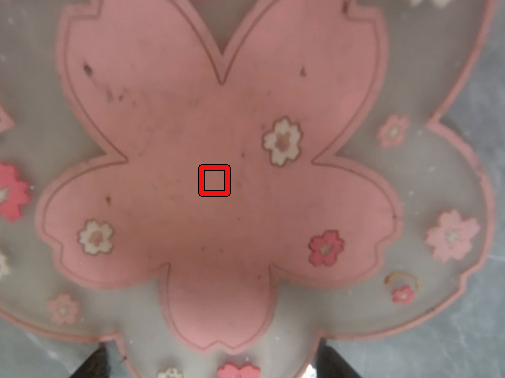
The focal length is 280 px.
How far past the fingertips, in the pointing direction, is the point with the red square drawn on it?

0.9 cm

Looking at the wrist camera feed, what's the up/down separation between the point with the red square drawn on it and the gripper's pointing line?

6.0 cm up

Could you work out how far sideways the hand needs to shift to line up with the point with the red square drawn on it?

0.1 cm to the right

